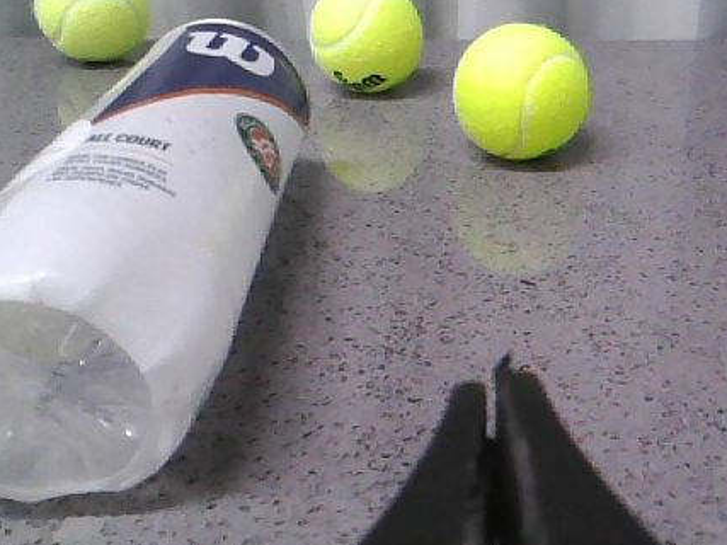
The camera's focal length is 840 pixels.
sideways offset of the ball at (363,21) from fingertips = 74mm left
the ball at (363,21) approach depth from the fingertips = 395mm
